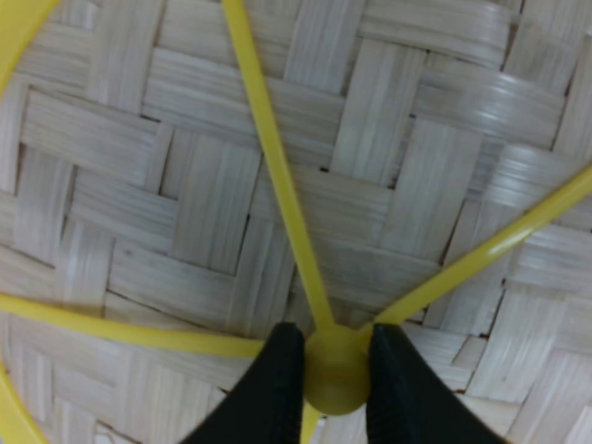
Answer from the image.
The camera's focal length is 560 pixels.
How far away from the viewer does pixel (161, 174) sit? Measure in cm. 11.9
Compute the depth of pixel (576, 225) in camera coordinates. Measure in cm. 11.2
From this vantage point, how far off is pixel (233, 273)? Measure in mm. 119
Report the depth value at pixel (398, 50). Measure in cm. 11.0
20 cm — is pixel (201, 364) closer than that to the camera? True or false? True
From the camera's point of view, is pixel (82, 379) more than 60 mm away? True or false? True
